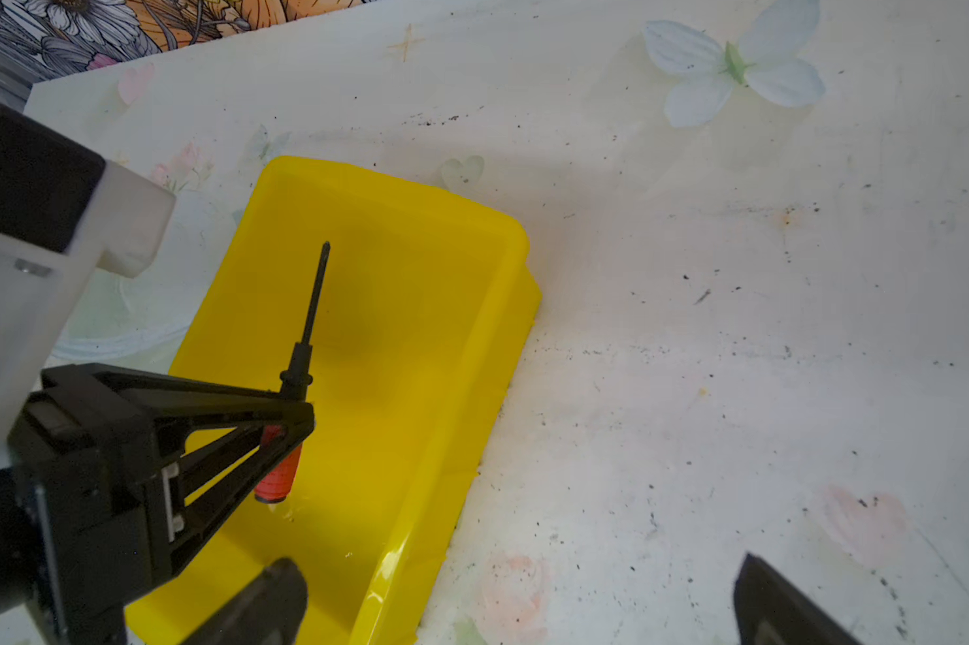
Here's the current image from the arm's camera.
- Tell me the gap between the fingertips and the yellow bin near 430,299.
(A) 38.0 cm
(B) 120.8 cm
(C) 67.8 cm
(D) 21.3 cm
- D
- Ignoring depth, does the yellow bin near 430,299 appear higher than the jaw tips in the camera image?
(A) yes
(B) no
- A
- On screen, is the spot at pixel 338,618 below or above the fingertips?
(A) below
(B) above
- A
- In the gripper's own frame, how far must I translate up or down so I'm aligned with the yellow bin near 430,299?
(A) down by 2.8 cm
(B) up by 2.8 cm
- A
